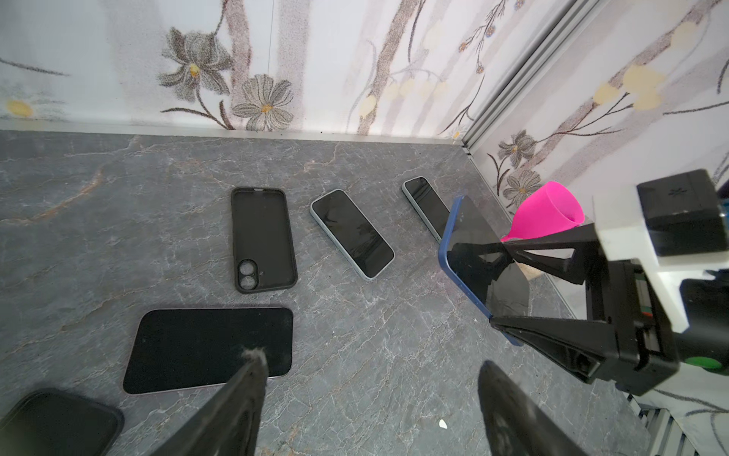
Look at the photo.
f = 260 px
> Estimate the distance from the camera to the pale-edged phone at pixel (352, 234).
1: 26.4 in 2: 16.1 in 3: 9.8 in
2: 16.1 in
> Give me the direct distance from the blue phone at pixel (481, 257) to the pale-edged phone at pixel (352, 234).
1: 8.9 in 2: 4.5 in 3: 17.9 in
1: 8.9 in
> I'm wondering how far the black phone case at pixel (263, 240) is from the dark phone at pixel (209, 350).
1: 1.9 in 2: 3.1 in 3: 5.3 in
3: 5.3 in
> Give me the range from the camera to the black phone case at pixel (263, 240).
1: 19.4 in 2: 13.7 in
2: 13.7 in
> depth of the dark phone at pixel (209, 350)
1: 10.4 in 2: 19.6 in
1: 10.4 in
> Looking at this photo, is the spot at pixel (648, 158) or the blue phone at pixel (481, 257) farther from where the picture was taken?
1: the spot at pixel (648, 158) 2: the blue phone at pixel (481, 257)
1: the spot at pixel (648, 158)
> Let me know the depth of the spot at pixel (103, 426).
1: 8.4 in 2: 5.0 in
1: 8.4 in
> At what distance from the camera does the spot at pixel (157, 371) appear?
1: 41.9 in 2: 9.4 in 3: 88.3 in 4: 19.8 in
2: 9.4 in
